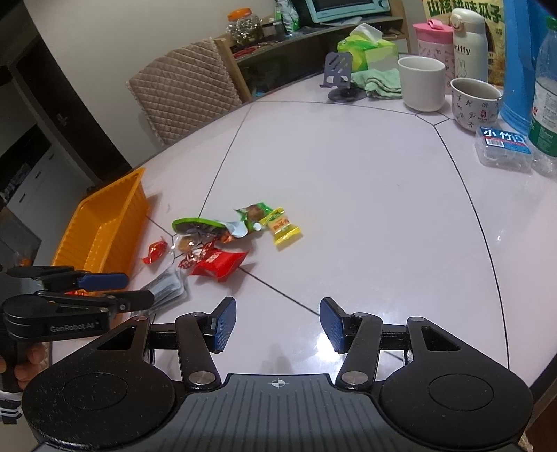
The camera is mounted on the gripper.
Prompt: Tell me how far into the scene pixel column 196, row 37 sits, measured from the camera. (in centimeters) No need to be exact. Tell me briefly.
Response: Along the camera's viewing axis, pixel column 196, row 37 is 94 centimetres out.

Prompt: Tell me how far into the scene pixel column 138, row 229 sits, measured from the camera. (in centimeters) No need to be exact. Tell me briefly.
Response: Along the camera's viewing axis, pixel column 138, row 229 is 40 centimetres out.

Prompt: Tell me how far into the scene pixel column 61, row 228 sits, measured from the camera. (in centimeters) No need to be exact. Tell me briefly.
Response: Along the camera's viewing axis, pixel column 61, row 228 is 187 centimetres out.

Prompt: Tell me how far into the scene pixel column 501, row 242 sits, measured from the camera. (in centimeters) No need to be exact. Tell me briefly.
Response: Along the camera's viewing axis, pixel column 501, row 242 is 20 centimetres out.

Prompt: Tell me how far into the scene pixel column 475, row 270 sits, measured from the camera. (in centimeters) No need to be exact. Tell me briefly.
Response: Along the camera's viewing axis, pixel column 475, row 270 is 20 centimetres out.

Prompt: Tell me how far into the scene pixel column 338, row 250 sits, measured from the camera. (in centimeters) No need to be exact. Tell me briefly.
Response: Along the camera's viewing axis, pixel column 338, row 250 is 27 centimetres out.

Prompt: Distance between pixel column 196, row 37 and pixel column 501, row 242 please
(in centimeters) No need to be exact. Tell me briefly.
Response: The 3D distance between pixel column 196, row 37 and pixel column 501, row 242 comes to 140 centimetres.

